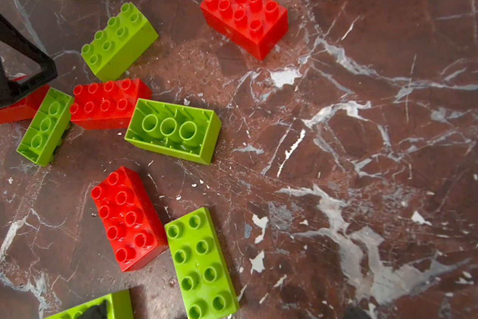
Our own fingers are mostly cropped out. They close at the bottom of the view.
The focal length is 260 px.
Where does the green lego at pixel (175, 130) sit, left or right, with respect to the gripper?
left
How far must the fingertips go to be at the red lego at pixel (128, 213)?
10.3 centimetres
Give the vertical distance between the gripper's pointing direction and the green lego at pixel (175, 130) in the hand-mounted camera view.
up 3.1 centimetres
How much more forward travel do the fingers need to be level with the green lego at pixel (175, 130)?
11.2 centimetres
